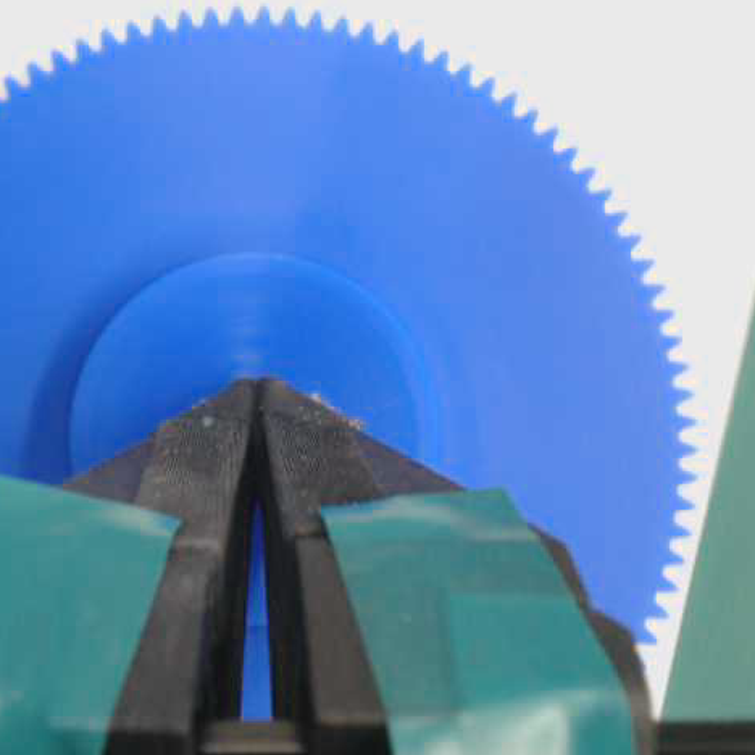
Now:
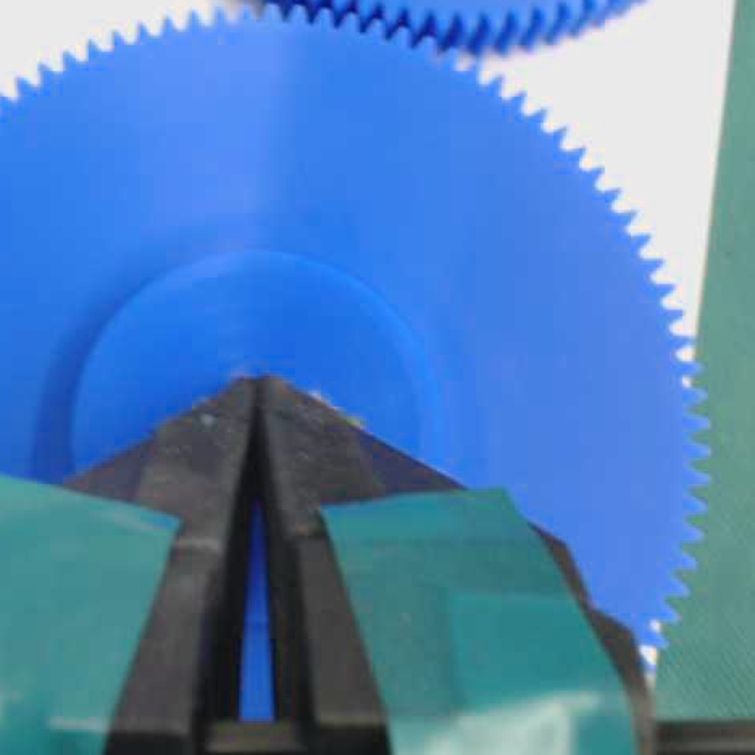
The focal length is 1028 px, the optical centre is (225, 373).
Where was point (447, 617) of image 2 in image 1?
on the gripper
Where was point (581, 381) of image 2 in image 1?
out of view
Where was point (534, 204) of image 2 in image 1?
out of view
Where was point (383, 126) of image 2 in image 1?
out of view
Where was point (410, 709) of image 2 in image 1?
on the gripper
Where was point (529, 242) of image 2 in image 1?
out of view
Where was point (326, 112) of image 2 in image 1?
out of view
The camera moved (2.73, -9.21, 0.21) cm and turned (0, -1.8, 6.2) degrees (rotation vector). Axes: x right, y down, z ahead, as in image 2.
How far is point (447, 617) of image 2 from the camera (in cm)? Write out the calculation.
Match in image 1: it moves with the camera, so can't triangulate
Estimated depth ≈ 7.3 cm
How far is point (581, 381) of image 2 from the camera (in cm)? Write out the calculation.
Match in image 1: out of view, so can't triangulate
Estimated depth ≈ 16.8 cm
